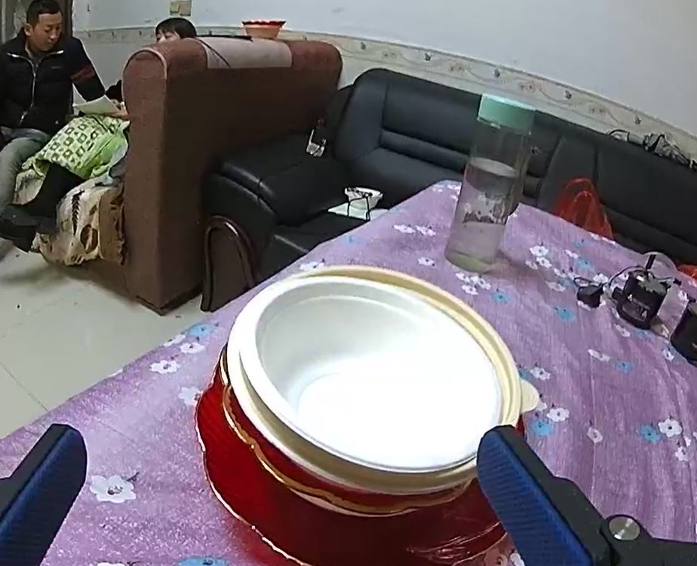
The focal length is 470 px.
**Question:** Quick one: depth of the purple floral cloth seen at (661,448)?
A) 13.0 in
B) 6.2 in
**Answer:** A)

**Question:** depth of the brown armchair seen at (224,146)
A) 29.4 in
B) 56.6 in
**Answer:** B)

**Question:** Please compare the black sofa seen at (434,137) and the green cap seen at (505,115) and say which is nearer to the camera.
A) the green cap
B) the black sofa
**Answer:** A)

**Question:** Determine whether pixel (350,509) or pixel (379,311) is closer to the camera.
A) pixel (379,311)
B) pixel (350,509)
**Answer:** B)

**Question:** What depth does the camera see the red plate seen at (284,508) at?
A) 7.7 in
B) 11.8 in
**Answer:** A)

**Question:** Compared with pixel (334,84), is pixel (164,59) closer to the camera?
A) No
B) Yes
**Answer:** B)

